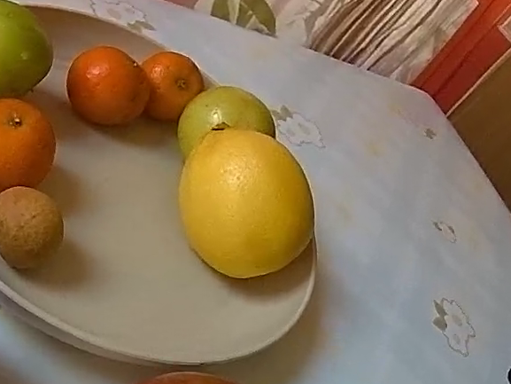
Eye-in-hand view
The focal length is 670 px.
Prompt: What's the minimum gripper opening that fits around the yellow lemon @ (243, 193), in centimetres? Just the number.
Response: 5.4

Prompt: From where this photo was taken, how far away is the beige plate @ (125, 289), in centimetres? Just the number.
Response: 25.7

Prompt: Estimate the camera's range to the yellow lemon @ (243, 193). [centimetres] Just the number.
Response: 26.0

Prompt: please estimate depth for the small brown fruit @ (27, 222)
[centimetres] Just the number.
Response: 22.2

